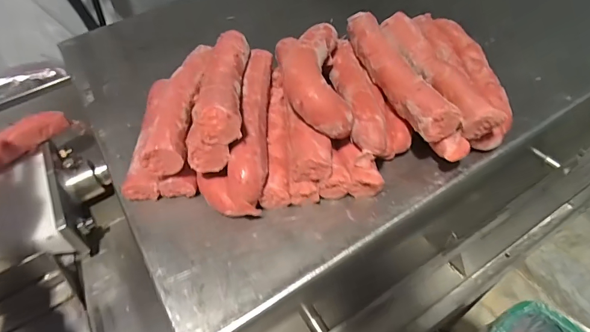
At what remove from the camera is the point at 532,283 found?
1.36 meters

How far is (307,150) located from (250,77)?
13.2cm

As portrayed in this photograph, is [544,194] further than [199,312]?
Yes

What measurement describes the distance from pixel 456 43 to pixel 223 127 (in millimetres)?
339

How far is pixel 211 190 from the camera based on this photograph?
382 millimetres

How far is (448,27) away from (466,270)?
33.2cm

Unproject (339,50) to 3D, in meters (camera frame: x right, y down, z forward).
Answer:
(0.051, -0.134, 0.442)

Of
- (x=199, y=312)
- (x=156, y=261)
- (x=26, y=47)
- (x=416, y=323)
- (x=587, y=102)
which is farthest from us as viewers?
(x=26, y=47)

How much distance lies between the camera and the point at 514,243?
0.54 metres

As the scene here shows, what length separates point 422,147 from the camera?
0.42m

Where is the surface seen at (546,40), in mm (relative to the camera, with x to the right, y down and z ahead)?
(427, -213, 644)

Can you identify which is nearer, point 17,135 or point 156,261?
point 156,261

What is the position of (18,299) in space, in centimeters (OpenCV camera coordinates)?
(-30.6, 14.9, 42.2)

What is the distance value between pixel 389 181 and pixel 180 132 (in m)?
0.22

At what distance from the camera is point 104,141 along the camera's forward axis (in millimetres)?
481

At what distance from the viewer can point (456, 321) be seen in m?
1.21

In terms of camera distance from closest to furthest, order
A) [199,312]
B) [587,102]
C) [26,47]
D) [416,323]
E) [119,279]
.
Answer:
[199,312] < [119,279] < [416,323] < [587,102] < [26,47]

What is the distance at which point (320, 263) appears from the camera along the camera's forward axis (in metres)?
0.35

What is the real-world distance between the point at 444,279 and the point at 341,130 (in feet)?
0.97

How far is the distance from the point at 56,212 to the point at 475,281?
1.742 feet

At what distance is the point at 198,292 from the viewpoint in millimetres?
344

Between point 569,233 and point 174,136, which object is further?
point 569,233

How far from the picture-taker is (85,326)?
16.20 inches
